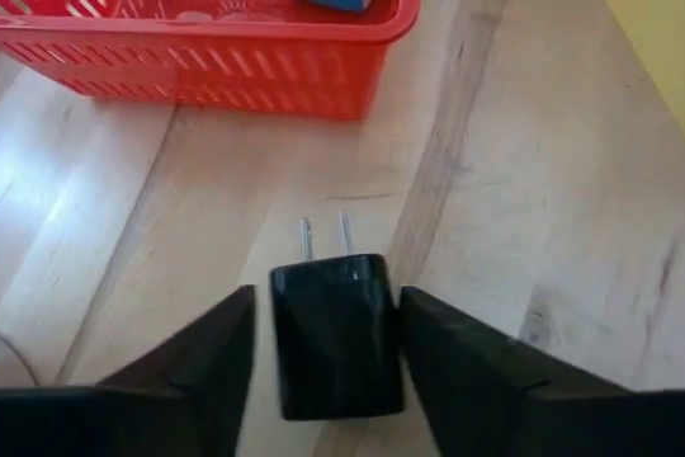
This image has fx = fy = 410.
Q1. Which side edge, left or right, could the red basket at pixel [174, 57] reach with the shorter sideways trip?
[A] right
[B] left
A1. [B] left

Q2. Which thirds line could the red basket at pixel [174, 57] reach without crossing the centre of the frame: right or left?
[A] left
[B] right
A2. [A] left

